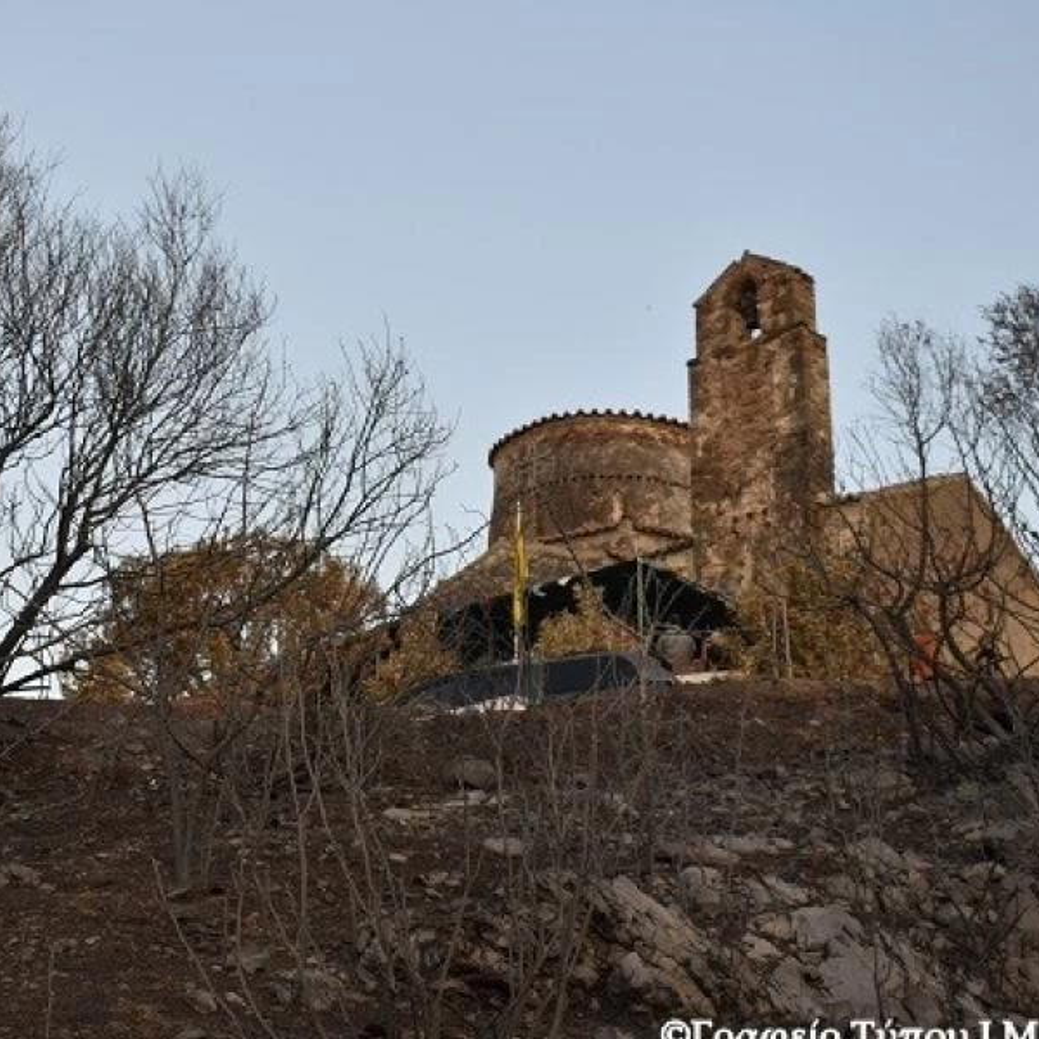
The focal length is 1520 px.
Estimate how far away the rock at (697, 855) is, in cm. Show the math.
Opposite edges: (654, 853), (740, 858)
True size ≈ 38.8 cm
Apparent size = sqrt((740 - 654)^2 + (858 - 853)^2) = 86 px
Depth = focal length * true size / apparent size = 1520 * 38.8 / 86 = 685.8 cm
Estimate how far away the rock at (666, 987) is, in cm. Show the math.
Opposite edges: (614, 960), (709, 999)
True size ≈ 38.6 cm
Apparent size = sqrt((709 - 614)^2 + (999 - 960)^2) = 103 px
Depth = focal length * true size / apparent size = 1520 * 38.6 / 103 = 569.6 cm
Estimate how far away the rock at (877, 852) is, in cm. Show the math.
Opposite edges: (853, 842), (903, 869)
True size ≈ 25.7 cm
Apparent size = sqrt((903 - 853)^2 + (869 - 842)^2) = 57 px
Depth = focal length * true size / apparent size = 1520 * 25.7 / 57 = 685.3 cm
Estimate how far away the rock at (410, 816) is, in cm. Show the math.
Opposite edges: (382, 815), (433, 817)
True size ≈ 25.6 cm
Apparent size = sqrt((433 - 382)^2 + (817 - 815)^2) = 51 px
Depth = focal length * true size / apparent size = 1520 * 25.6 / 51 = 763.0 cm
